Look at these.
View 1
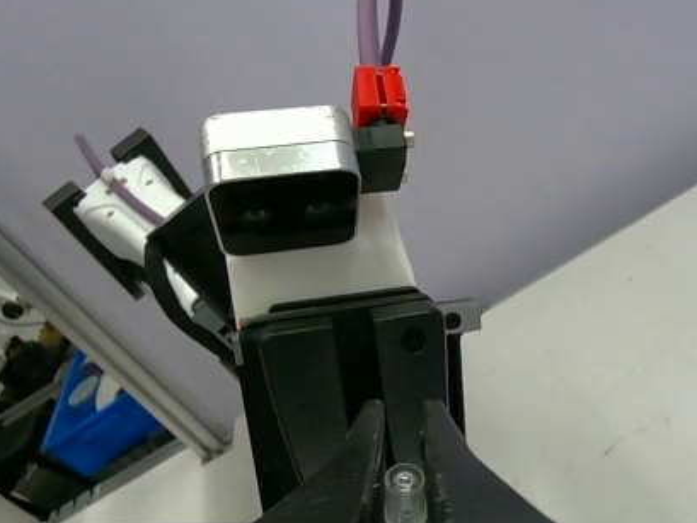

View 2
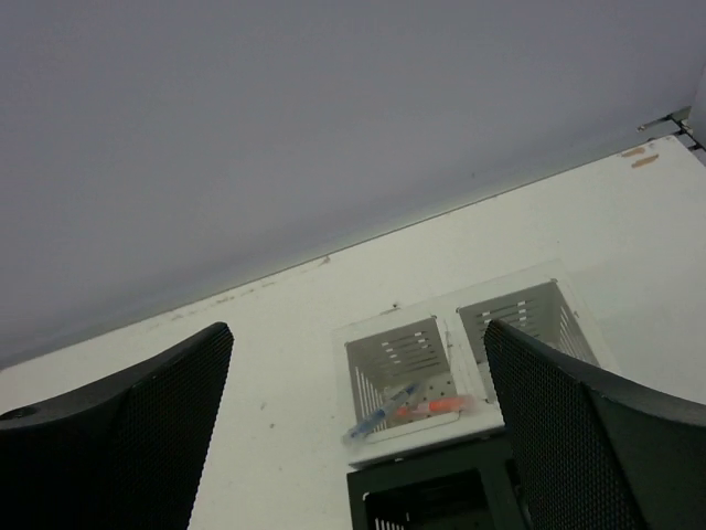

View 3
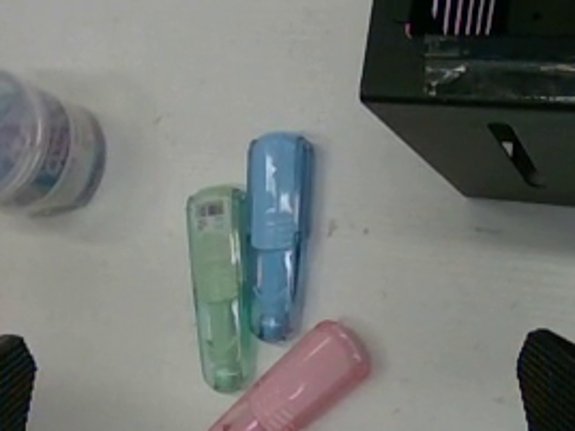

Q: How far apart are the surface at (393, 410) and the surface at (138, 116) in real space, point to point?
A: about 0.178 metres
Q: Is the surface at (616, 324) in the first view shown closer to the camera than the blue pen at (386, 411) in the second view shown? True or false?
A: false
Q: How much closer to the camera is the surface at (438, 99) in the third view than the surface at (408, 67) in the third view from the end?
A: 0.489 metres
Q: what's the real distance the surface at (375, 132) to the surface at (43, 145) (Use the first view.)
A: about 0.582 metres
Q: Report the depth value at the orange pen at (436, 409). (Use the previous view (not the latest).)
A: about 0.298 metres
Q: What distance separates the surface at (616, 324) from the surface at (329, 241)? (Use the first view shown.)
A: about 0.501 metres
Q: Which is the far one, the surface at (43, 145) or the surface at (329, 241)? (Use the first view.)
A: the surface at (43, 145)
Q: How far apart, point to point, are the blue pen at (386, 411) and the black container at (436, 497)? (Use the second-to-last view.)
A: about 0.067 metres
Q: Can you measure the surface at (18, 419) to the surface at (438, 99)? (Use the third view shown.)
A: about 0.119 metres
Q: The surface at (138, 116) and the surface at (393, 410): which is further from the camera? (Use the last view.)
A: the surface at (138, 116)
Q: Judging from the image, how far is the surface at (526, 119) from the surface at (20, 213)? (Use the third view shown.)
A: about 0.280 metres
